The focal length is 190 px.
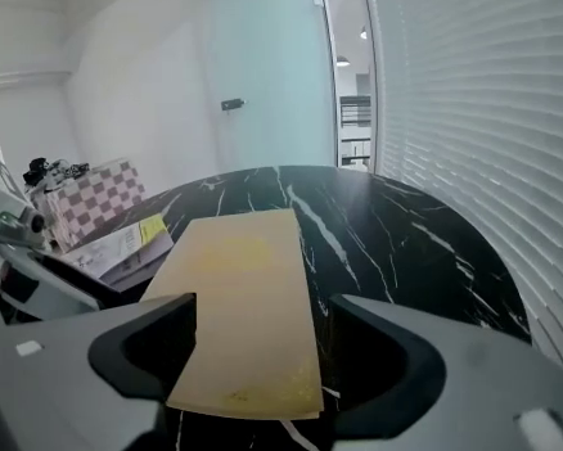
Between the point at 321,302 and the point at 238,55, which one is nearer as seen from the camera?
the point at 321,302

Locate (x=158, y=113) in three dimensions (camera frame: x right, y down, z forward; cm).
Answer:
(-115.5, -103.4, 143.1)

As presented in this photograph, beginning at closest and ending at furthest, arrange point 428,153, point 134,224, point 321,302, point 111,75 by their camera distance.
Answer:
point 321,302, point 134,224, point 428,153, point 111,75

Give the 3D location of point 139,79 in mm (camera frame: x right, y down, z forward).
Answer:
(-1341, -1359, 1241)

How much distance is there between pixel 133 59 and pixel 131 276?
2203mm

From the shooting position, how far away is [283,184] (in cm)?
47.5

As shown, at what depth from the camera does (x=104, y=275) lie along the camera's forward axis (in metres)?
0.225

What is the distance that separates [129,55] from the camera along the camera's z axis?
3.625 feet

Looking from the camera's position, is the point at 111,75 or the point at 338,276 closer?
the point at 338,276

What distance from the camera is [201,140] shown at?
1566 mm

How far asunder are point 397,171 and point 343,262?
0.481 m

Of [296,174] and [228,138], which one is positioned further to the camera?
[228,138]

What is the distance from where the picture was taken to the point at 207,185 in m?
0.543

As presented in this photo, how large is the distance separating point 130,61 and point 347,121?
7.324ft

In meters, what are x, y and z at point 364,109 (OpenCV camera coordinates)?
(0.831, -1.102, 1.623)

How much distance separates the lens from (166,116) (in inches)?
56.97

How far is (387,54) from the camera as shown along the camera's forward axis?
426mm

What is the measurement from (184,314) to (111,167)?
1500mm

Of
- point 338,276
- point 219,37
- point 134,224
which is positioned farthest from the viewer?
point 219,37

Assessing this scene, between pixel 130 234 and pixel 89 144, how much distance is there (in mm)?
2629

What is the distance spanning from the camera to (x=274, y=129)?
4.836 ft

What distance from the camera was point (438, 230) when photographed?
0.252 m

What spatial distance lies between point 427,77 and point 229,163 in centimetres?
160.5
